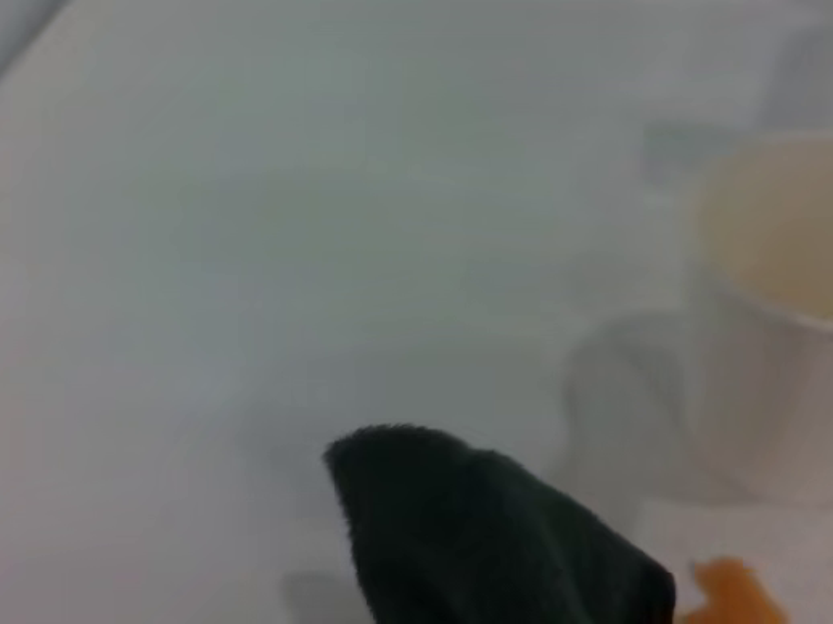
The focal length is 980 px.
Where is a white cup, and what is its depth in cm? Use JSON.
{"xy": [746, 386], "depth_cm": 24.0}
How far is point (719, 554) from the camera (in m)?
0.261
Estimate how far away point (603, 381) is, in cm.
30.7
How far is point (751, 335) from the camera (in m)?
0.227
